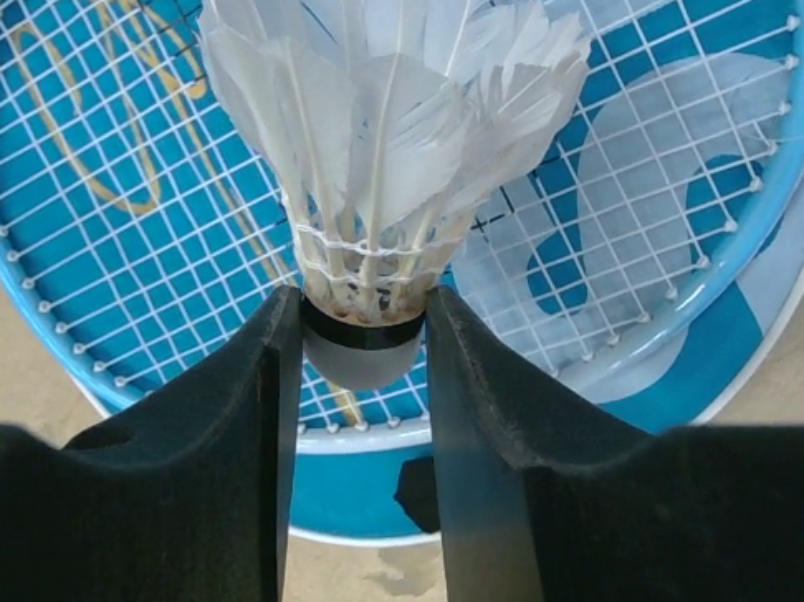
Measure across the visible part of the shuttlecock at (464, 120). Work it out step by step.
Real size ≈ 5.6 cm
Opposite edges: (280, 188), (585, 77)
Size in the image = √((585 - 280)² + (188 - 77)²) = 325 px
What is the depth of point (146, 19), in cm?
20.1
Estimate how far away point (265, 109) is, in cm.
11.9
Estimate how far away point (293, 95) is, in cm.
11.5
